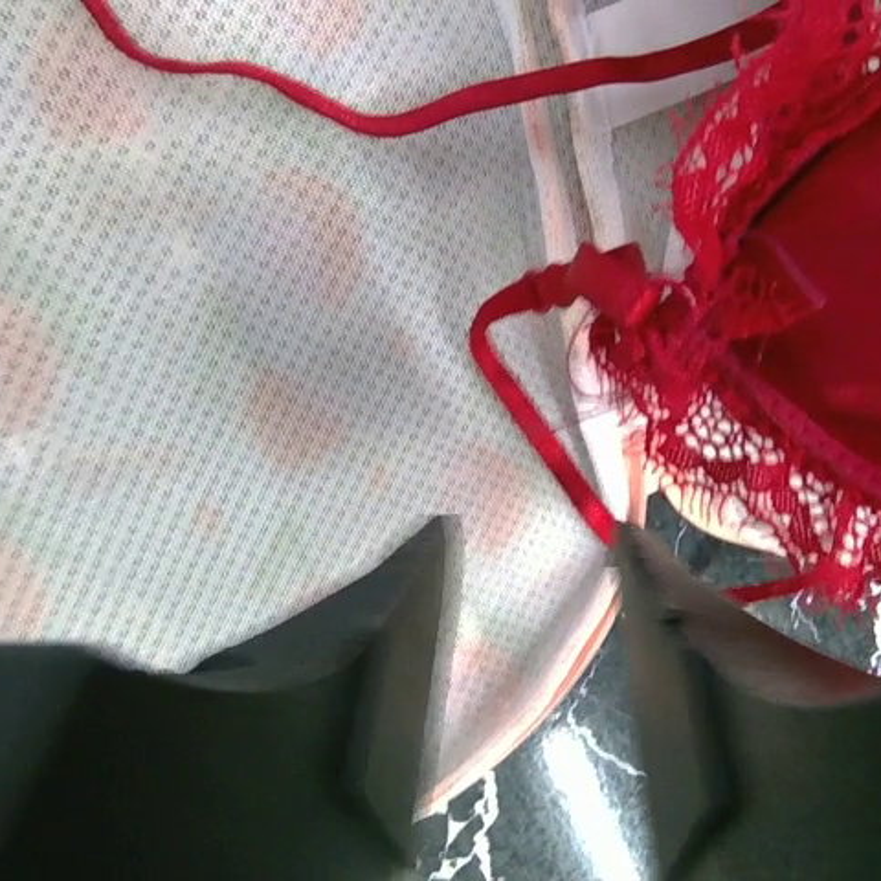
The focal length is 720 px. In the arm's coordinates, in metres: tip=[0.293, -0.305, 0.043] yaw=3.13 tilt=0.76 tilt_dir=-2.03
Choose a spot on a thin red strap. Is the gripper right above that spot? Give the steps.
Thin red strap: at (535, 81)
Spot straight below the gripper: (485, 499)
Error right in the picture ≈ 0.009 m
Error up in the picture ≈ 0.095 m
Picture right, in the arm's axes = (cos(yaw), sin(yaw)) = (cos(3.13), sin(3.13)) = (-1.000, 0.012)
Picture up, in the arm's axes = (-sin(yaw), cos(yaw)) = (-0.012, -1.000)
Move = error right × picture right + error up × picture up = 0.009 × (-1.000, 0.012) + 0.095 × (-0.012, -1.000) = (-0.010, -0.095) m
New position = tip + move = (0.293, -0.305) + (-0.010, -0.095) = (0.283, -0.400) m
Length of the move = √((-0.010)² + (-0.095)²) = 0.096 m
Lined up (within 0.02 m)? 0.096 ≥ 0.02, so no
